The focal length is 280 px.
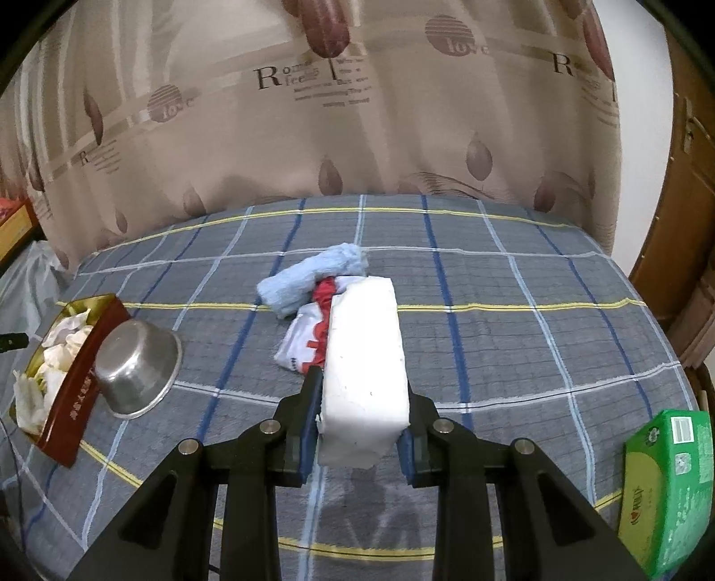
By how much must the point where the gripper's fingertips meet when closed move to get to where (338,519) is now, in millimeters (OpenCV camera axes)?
(-12, 99, 5)

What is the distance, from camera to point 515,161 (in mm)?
384

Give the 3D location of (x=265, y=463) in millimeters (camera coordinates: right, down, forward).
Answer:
(-24, 42, 61)

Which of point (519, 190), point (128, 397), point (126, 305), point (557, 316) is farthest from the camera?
point (519, 190)

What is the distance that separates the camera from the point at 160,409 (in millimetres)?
196

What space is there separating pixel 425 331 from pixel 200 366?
218mm

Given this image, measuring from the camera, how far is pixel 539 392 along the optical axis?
0.184m

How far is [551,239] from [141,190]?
0.812 m

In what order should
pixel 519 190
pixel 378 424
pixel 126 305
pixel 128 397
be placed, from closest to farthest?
pixel 378 424 < pixel 128 397 < pixel 126 305 < pixel 519 190

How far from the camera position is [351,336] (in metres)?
0.104

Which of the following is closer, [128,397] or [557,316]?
[128,397]

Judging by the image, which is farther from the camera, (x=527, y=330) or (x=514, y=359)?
(x=527, y=330)

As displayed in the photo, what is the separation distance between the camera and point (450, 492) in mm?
50

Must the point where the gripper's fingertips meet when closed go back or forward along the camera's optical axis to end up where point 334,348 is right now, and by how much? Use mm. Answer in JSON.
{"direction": "back", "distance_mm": 28}

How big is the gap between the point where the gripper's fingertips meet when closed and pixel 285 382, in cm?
11.0

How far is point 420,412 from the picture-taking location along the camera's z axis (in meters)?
0.087

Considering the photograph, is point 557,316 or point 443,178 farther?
point 443,178

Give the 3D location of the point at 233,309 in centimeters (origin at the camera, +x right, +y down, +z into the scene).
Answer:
(-13.9, 0.6, 29.1)

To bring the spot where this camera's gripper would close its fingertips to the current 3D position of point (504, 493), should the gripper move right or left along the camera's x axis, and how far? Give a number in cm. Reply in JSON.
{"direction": "right", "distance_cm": 4.1}

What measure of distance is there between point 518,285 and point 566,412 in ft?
0.541

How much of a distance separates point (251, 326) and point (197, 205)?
0.366 metres

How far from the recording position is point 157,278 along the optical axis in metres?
0.360

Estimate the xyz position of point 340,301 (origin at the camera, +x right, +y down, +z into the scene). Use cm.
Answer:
(-0.7, -0.1, 11.8)

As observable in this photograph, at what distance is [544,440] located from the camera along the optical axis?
0.500 feet

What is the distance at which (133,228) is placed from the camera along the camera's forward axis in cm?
51.0

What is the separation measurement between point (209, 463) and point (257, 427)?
2.0 cm

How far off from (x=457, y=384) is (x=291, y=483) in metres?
0.174
